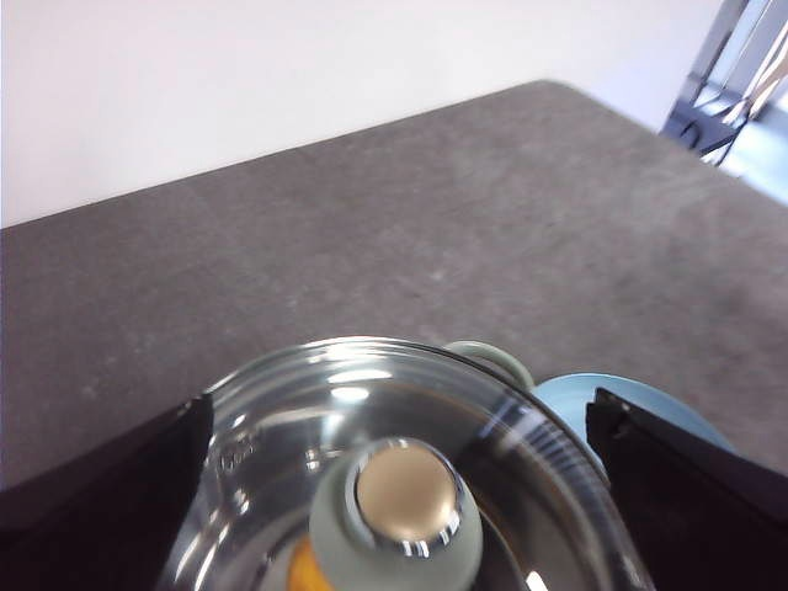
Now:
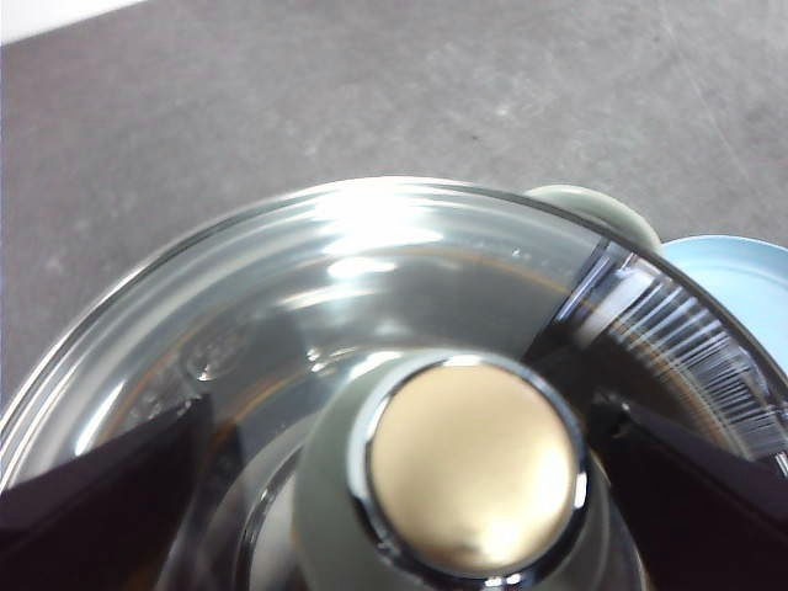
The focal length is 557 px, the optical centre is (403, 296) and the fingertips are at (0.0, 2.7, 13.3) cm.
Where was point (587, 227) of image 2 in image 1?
[480, 371]
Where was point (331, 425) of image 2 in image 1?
[332, 480]
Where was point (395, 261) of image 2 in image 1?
[365, 390]
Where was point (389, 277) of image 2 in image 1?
[360, 401]
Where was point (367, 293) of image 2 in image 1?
[346, 411]
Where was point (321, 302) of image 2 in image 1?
[315, 416]
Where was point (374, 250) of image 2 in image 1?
[350, 383]
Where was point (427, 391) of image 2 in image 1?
[386, 457]
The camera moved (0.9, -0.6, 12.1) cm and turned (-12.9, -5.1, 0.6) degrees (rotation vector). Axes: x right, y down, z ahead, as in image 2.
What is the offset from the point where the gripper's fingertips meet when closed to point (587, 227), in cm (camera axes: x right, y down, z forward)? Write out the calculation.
Same point in image 1: (480, 371)
Lens distortion: small
Corrected for the turn = (480, 371) rotated by (12.9, 5.1, -0.6) degrees = (531, 244)
Disparity in x = 531 - 587 = -56 px
Pixels from centre = 531 - 403 = 128 px
Depth = (focal length · move right - pixels from centre · move ahead) / disparity = (557 · 0.9 - 128 · 12.1) / (-56) = (501.3 - 1548.8) / (-56) = -1047.5 / (-56) = 18.7 cm
Right of the camera = (x - centre x) · depth / focal length = (587 - 403) · 18.7 / 557 = 6.2 cm
Down from the camera = (y - centre y) · depth / focal length = (227 - 296) · 18.7 / 557 = -2.3 cm
From the fingertips = (right, down, depth) - fingertips = (6.2, -2.3, 18.7) - (0.0, 2.7, 13.3) = (6.2, -5.0, 5.4) cm
If I closed now, would that point be between the fingertips? no
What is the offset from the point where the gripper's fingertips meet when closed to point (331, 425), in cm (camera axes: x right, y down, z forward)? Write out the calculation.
Same point in image 1: (332, 480)
Lens distortion: small
Corrected for the turn = (332, 480) rotated by (12.9, 5.1, -0.6) degrees = (385, 348)
Disparity in y = 348 - 425 = -77 px
Pixels from centre = 348 - 296 = 52 px
Depth = (focal length · move down - pixels from centre · move ahead) / disparity = (557 · (-0.6) - 52 · 12.1) / (-77) = (-334.2 - 629.2) / (-77) = -963.4 / (-77) = 12.5 cm
Right of the camera = (x - centre x) · depth / focal length = (331 - 403) · 12.5 / 557 = -1.6 cm
Down from the camera = (y - centre y) · depth / focal length = (425 - 296) · 12.5 / 557 = 2.9 cm
From the fingertips = (right, down, depth) - fingertips = (-1.6, 2.9, 12.5) - (0.0, 2.7, 13.3) = (-1.6, 0.2, -0.8) cm
If I closed now, would that point be between the fingertips? yes
